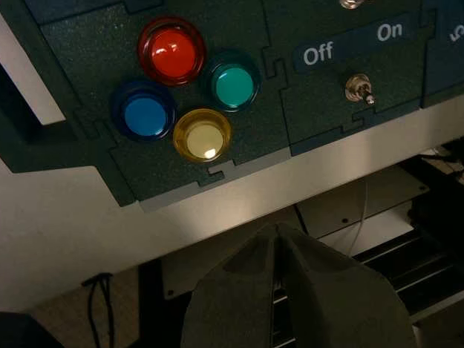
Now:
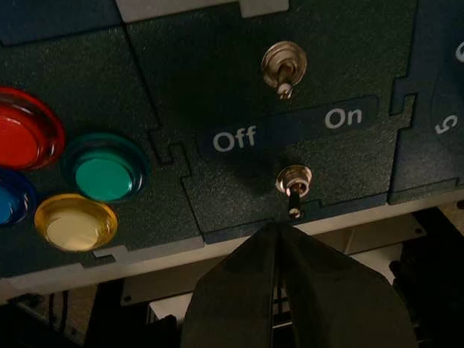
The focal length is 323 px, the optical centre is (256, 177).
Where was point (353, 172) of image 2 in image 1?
[396, 79]
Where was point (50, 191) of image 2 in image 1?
[190, 105]
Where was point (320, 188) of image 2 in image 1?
[375, 94]
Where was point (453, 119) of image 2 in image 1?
[462, 28]
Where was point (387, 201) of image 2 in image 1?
[421, 106]
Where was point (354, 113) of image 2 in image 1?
[396, 27]
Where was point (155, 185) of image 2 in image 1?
[261, 97]
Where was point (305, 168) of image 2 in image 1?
[364, 75]
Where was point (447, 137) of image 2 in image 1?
[458, 44]
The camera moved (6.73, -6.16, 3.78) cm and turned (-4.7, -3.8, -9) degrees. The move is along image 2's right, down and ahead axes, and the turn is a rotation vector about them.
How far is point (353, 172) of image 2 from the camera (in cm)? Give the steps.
Match in image 1: (396, 79)
Lens distortion: small
With the camera's turn undone = (396, 79) rotated by (4.7, 3.8, 9) degrees = (443, 72)
Disparity in y = 72 - 172 = -100 px
Pixels from centre = 72 - 177 = -105 px
Depth = (focal length * move down - pixels from centre * move ahead) / disparity = (323 * (-6.16) - (-105) * 3.78) / (-100) = (-1989.68 - (-396.9)) / (-100) = -1592.78 / (-100) = 15.9 cm
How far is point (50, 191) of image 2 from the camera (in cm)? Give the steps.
Match in image 1: (190, 105)
Lens distortion: small
With the camera's turn undone = (190, 105) rotated by (4.7, 3.8, 9) degrees = (225, 70)
Disparity in x = 225 - 50 = 175 px
Pixels from centre = 225 - 256 = -31 px
Depth = (focal length * move right - pixels from centre * move ahead) / disparity = (323 * 6.73 - (-31) * 3.78) / 175 = (2173.79 - (-117.18)) / 175 = 2290.97 / 175 = 13.1 cm
